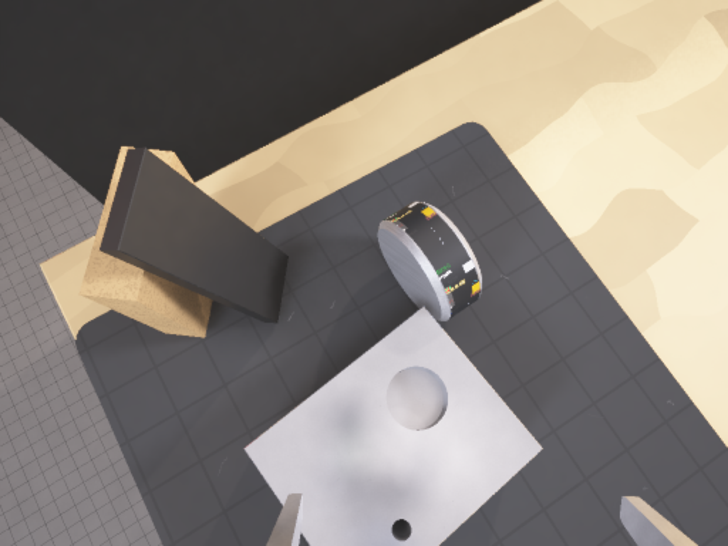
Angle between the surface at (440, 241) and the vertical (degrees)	90 deg
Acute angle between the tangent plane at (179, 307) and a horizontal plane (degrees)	90 deg
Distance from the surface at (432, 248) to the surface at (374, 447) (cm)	13.0 centimeters
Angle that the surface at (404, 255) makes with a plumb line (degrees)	1 deg
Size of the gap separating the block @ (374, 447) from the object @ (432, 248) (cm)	0.6 centimeters
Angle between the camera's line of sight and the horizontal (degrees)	73 deg
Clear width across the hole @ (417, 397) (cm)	4.0 centimeters
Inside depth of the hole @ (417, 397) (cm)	1.5 centimeters
